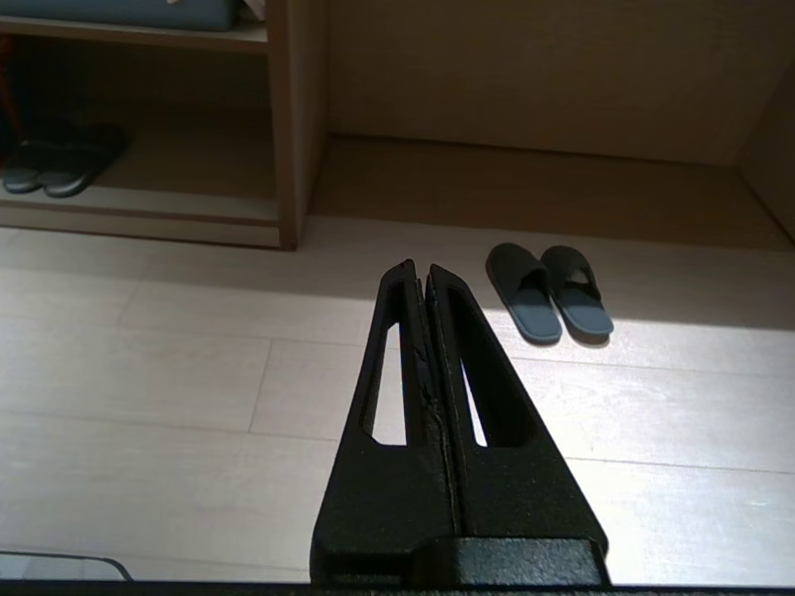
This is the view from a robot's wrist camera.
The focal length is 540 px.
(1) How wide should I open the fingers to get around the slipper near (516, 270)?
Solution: Approximately 10.2 centimetres.
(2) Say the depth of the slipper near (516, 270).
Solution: 107.9 centimetres or so.
